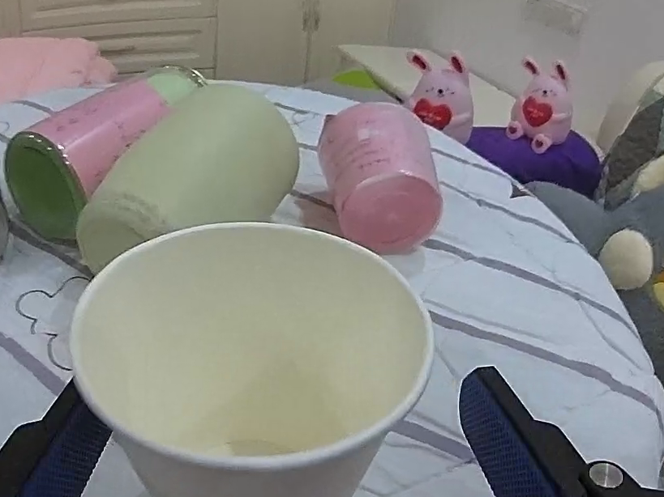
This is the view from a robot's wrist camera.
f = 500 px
[request] If something were placed exactly halfway between the pink cup at (x=374, y=149) and the white paper cup at (x=247, y=361), would it appear to the right of the pink cup at (x=374, y=149)?
A: yes
B: no
[reply] B: no
[request] Cutting a taut straight cable from the camera to each object, which object, the white paper cup at (x=247, y=361) or the pink cup at (x=374, y=149), gets the longer cable?
A: the white paper cup
B: the pink cup
[reply] B: the pink cup
[request] Which of the white paper cup at (x=247, y=361) or the pink cup at (x=374, y=149) would a wiper moving downward from the image's top border reach sooner?
A: the white paper cup
B: the pink cup
[reply] B: the pink cup
[request] An arrow in the image starts at the white paper cup at (x=247, y=361) and ends at the pink cup at (x=374, y=149). Ignoring vertical movement, which way does it point, right or left?
A: right
B: left
[reply] A: right
[request] Which direction should the white paper cup at (x=247, y=361) be pushed, away from the camera or toward the camera, so it ends up the same distance from the lens as the pink cup at (x=374, y=149)?
A: toward the camera
B: away from the camera
[reply] B: away from the camera
